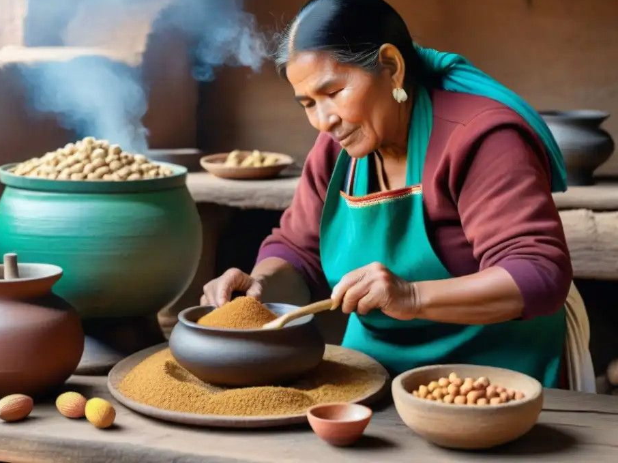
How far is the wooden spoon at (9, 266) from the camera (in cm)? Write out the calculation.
Opposite edges: (9, 252), (11, 279)
Real size parallel to the image plane ~ 5.4 cm
Size in pixels = sqrt((11 - 9)**2 + (279 - 252)**2) = 27 px
Focal length ~ 890 px
Depth = focal length * real size / size in pixels = 890 * 5.4 / 27 = 178.0 cm
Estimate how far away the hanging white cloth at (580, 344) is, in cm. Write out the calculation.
Opposite edges: (572, 282), (585, 392)
Real size parallel to the image plane ~ 25.5 cm
Size in pixels = sqrt((585 - 572)**2 + (392 - 282)**2) = 111 px
Depth = focal length * real size / size in pixels = 890 * 25.5 / 111 = 204.5 cm
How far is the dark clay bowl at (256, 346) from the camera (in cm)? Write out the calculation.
Opposite edges: (168, 341), (323, 356)
Real size parallel to the image plane ~ 28.8 cm
Size in pixels = sqrt((323 - 168)**2 + (356 - 341)**2) = 156 px
Depth = focal length * real size / size in pixels = 890 * 28.8 / 156 = 164.3 cm
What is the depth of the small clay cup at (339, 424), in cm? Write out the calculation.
Opposite edges: (306, 415), (372, 415)
Real size parallel to the image plane ~ 11.0 cm
Size in pixels = 372 - 306 = 66 px
Depth = focal length * real size / size in pixels = 890 * 11.0 / 66 = 148.3 cm
